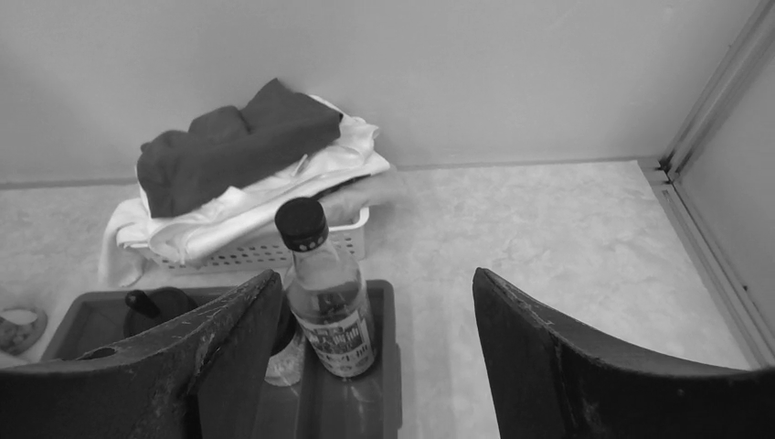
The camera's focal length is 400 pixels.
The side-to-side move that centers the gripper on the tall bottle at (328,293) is 40 mm left.
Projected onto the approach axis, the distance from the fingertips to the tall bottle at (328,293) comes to 69 mm.
